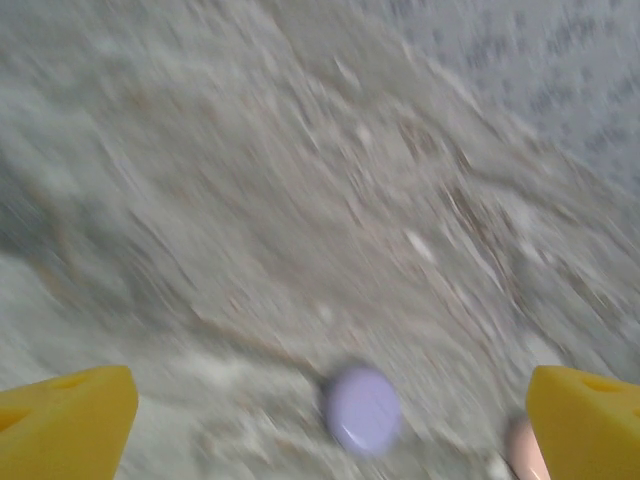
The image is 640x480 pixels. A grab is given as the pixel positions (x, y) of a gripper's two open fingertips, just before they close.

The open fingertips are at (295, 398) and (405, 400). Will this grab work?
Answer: Yes

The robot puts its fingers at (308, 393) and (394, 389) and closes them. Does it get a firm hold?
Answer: Yes

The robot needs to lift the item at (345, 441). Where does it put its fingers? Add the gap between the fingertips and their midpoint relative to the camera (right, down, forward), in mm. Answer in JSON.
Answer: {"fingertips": [[351, 351], [358, 474]], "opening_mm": 71, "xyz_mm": [23, 106, 244]}

